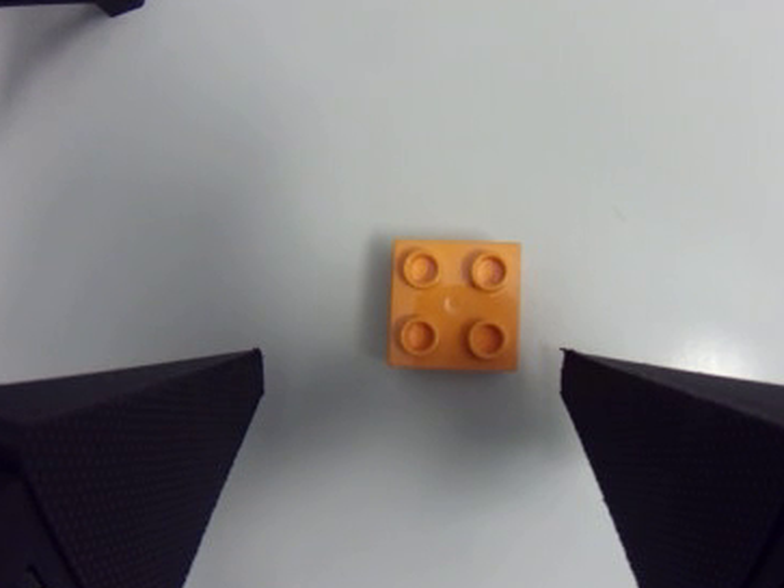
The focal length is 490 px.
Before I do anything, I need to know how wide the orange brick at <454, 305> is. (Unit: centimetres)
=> 3.1 cm
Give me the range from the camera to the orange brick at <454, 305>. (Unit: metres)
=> 0.117 m
